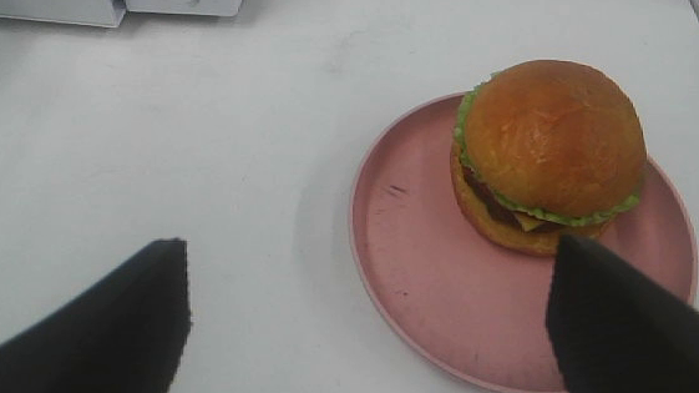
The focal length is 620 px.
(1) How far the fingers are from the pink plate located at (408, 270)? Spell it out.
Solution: twenty-six centimetres
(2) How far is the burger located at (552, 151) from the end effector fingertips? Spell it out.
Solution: twenty-one centimetres
